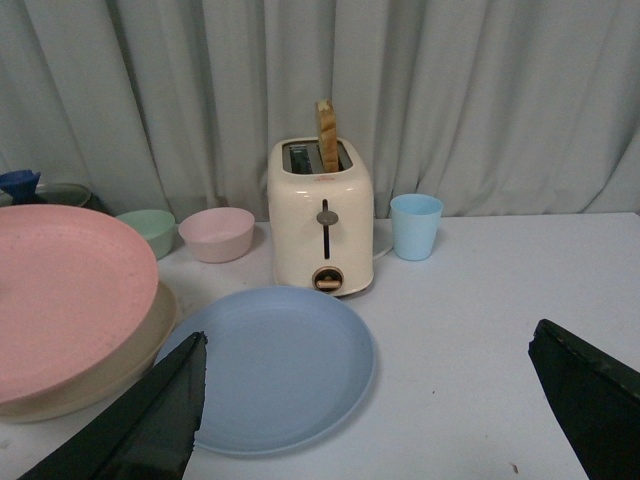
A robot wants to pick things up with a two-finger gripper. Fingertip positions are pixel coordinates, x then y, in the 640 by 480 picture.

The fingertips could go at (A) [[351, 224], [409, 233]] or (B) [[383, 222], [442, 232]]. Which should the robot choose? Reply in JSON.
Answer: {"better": "B", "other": "finger_hits_object"}

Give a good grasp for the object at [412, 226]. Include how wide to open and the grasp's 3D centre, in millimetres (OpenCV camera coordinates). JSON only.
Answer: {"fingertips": [[384, 223], [443, 232]], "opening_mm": 87, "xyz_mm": [138, -25, 593]}

